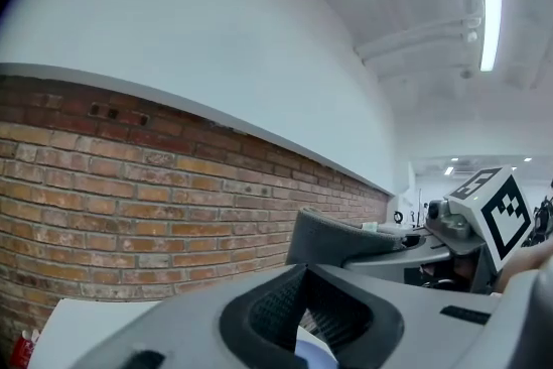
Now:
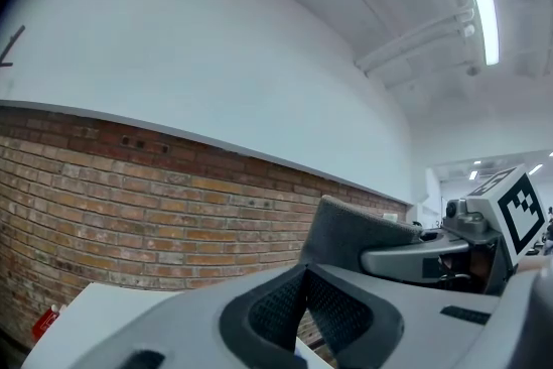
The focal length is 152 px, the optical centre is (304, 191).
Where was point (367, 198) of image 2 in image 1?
[357, 186]
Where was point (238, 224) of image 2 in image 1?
[233, 214]
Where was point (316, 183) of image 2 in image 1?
[314, 170]
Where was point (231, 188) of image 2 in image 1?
[224, 171]
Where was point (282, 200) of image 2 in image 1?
[281, 186]
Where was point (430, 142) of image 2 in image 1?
[414, 137]
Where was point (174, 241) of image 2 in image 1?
[157, 239]
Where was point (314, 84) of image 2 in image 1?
[319, 63]
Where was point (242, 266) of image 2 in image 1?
[238, 263]
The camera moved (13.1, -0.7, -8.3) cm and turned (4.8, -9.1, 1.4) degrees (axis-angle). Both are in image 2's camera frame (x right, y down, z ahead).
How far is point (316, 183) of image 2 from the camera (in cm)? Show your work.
Match in image 1: (314, 170)
Lens distortion: small
With the camera's turn undone = (314, 170) rotated by (-4.8, 9.1, -1.4) degrees = (338, 182)
Parallax in x = 338 - 316 = 22 px
Pixels from centre = 338 - 304 = 34 px
Depth = (focal length * move right - pixels from centre * move ahead) / parallax = (152 * 13.1 - 34 * (-8.3)) / 22 = (1991.2 - (-282.2)) / 22 = 2273.4 / 22 = 103.3 cm
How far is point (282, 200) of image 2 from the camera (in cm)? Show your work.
Match in image 1: (281, 186)
Lens distortion: small
With the camera's turn undone = (281, 186) rotated by (-4.8, 9.1, -1.4) degrees = (305, 199)
Parallax in x = 305 - 282 = 23 px
Pixels from centre = 305 - 304 = 1 px
Depth = (focal length * move right - pixels from centre * move ahead) / parallax = (152 * 13.1 - 1 * (-8.3)) / 23 = (1991.2 - (-8.3)) / 23 = 1999.5 / 23 = 86.9 cm
